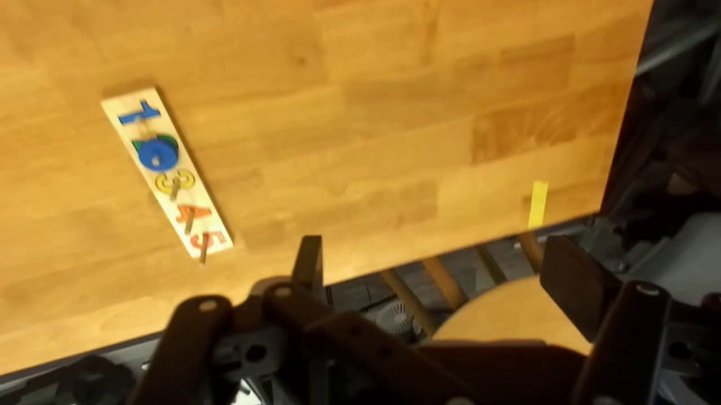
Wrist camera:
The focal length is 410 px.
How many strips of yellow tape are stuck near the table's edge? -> One
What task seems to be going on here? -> Putting pieces on a number peg board
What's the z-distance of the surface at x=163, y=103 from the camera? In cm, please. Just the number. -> 42
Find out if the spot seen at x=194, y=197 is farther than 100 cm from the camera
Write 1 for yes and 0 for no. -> 0
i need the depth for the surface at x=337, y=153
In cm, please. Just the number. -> 50
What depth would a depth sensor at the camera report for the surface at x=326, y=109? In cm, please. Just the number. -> 47
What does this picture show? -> A robot gripper is above a wooden table that holds a narrow board with colourful numbers and pegs, with a blue round piece on one of the pegs and a wooden chair beside the table.
